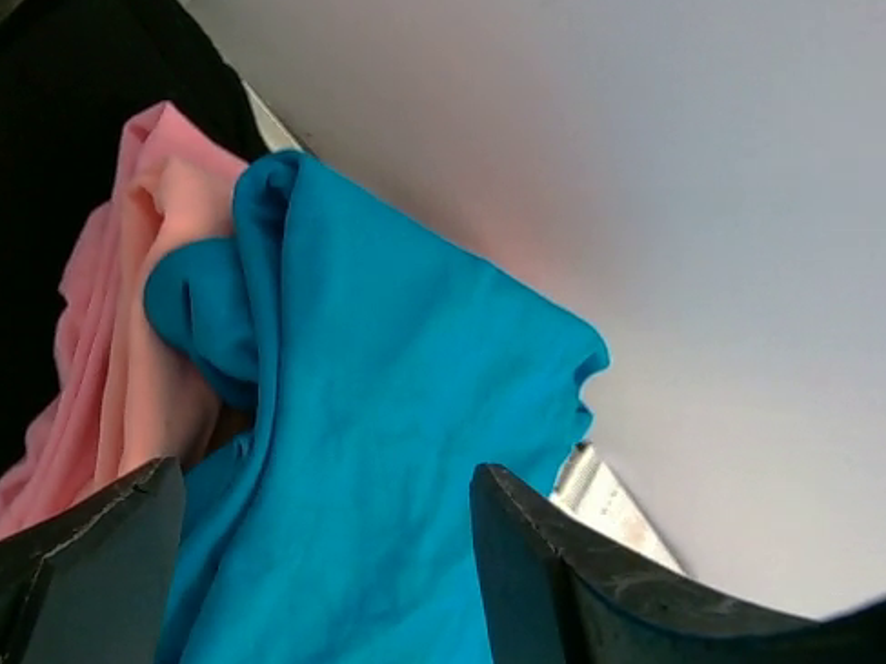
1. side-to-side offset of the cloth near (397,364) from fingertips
Maybe 20 millimeters to the right.
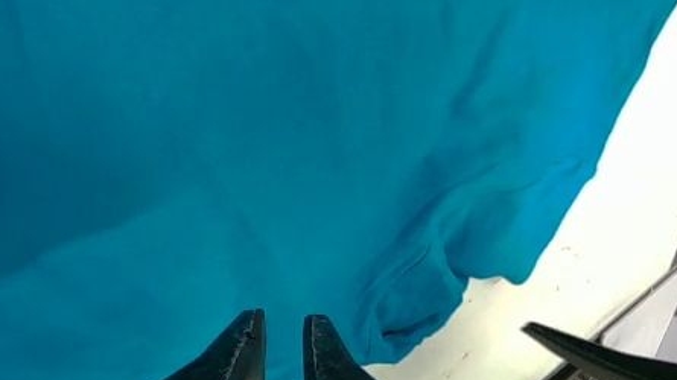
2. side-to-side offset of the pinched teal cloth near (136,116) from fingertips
Maybe 40 millimeters to the left.
